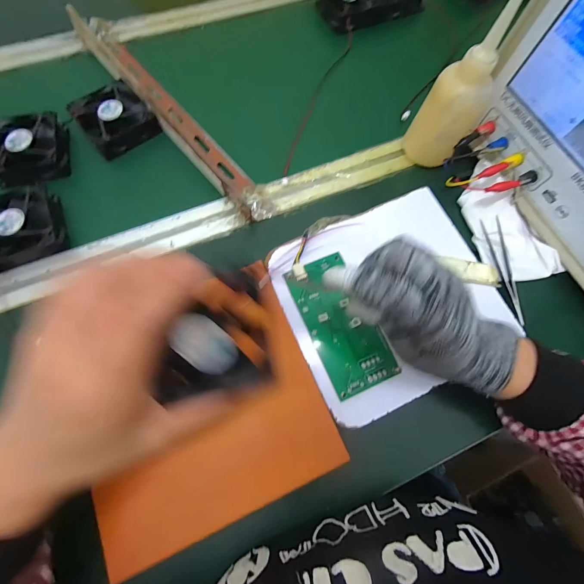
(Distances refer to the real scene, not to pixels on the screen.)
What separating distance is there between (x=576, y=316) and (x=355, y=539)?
318mm

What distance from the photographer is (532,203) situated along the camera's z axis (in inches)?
13.22

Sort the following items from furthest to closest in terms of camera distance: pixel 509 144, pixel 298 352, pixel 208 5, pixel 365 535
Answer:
pixel 208 5 → pixel 509 144 → pixel 298 352 → pixel 365 535

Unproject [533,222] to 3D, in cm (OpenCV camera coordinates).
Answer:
(27.4, -7.9, 34.0)

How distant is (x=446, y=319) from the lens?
18.4cm

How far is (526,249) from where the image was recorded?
0.33 m

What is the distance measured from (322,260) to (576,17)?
289 millimetres

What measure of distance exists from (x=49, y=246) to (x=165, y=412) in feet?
0.87

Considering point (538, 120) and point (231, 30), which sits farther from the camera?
point (231, 30)

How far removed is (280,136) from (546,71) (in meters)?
0.37

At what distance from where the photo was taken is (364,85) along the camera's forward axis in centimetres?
51.5

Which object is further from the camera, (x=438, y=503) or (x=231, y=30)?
(x=231, y=30)

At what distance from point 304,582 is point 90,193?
446 millimetres

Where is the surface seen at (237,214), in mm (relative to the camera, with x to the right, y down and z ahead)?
(-63, -91, 349)

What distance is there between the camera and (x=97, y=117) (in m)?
0.36

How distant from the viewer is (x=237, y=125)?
51.5 centimetres

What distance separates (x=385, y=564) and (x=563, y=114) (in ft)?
1.32

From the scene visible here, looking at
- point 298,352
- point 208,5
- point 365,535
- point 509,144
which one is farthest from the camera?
point 208,5

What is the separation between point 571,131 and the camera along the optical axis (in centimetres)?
28.0

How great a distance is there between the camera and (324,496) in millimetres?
267

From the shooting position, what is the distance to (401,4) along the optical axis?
0.46m

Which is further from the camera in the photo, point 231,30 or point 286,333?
point 231,30

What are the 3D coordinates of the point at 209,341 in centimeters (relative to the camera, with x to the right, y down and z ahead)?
(-4.8, 2.9, 17.4)
